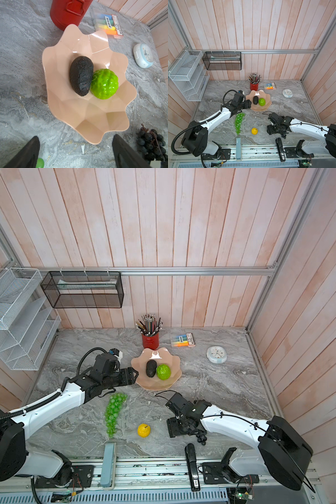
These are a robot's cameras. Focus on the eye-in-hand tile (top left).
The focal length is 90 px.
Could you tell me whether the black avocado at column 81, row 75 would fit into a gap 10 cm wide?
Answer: yes
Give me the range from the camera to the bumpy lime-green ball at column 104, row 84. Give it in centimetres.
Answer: 22.5
